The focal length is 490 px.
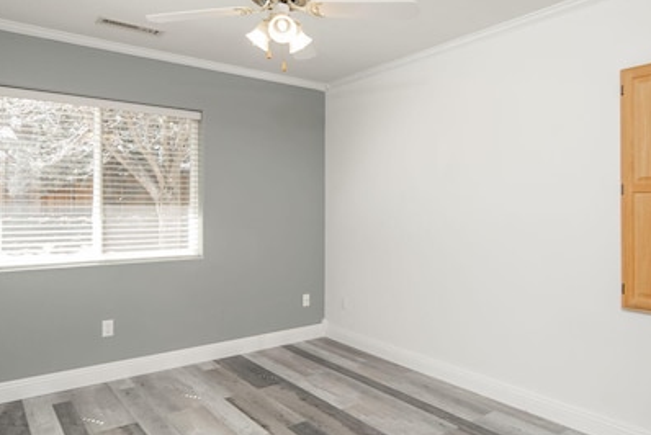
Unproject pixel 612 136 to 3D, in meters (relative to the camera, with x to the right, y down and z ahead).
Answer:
(1.68, -0.47, 2.82)

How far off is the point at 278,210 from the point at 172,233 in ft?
3.42

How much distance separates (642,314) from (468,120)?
5.68ft

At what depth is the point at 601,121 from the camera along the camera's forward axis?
288 cm

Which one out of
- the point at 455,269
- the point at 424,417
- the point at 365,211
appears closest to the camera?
the point at 424,417

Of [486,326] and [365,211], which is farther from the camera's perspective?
[365,211]

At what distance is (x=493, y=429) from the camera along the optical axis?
118 inches

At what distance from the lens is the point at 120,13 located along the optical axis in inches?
125

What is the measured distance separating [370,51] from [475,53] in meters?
0.83

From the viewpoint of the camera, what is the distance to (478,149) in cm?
359

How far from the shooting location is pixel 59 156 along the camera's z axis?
361 centimetres

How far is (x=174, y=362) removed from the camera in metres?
4.10

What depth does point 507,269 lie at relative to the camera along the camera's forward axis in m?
3.40

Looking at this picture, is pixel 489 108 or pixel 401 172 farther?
pixel 401 172

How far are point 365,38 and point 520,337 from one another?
95.0 inches

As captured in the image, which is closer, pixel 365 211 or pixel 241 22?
pixel 241 22

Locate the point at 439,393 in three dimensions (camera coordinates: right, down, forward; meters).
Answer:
(0.84, 1.29, 3.58)

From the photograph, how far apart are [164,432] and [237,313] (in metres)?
1.59

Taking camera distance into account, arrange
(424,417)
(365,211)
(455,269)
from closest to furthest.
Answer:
(424,417)
(455,269)
(365,211)

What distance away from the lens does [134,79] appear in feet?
12.8

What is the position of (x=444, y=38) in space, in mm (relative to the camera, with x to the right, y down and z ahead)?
(889, -1344, 3617)

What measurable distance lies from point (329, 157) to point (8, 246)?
2897 millimetres

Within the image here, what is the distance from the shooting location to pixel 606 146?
2.85m
